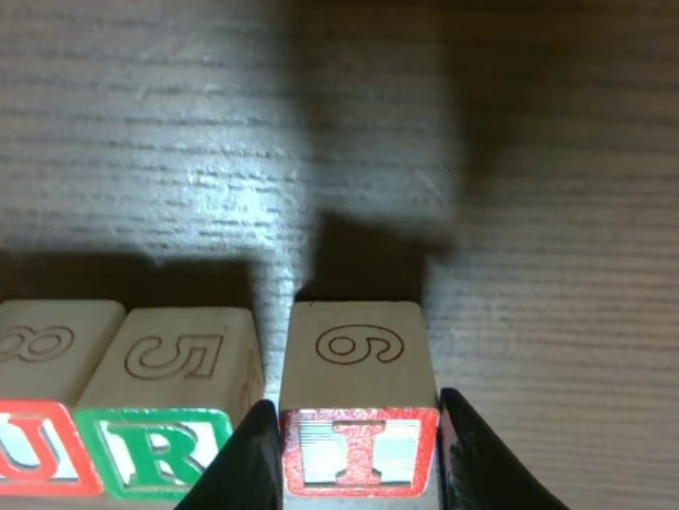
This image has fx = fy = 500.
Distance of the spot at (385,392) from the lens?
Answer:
9 centimetres.
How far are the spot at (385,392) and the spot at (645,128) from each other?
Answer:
7 centimetres.
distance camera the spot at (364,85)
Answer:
9 centimetres.
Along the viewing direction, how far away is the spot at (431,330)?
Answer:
12 centimetres.
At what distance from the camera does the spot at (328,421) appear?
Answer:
9 centimetres.
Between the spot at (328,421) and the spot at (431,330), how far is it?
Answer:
4 centimetres.
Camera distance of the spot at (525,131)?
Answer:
9 centimetres.
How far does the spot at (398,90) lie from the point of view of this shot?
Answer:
9 centimetres.
